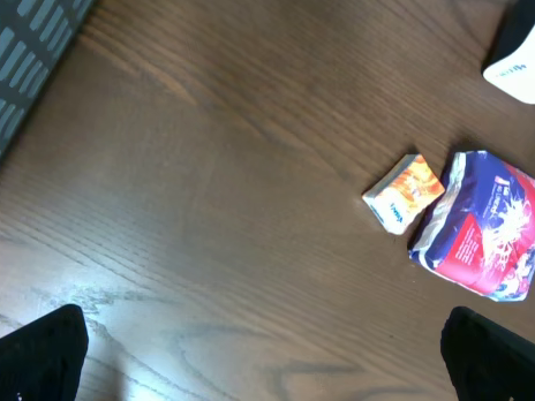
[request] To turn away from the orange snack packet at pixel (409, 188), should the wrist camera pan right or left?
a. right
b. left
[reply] b
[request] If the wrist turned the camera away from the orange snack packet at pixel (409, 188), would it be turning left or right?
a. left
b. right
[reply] a
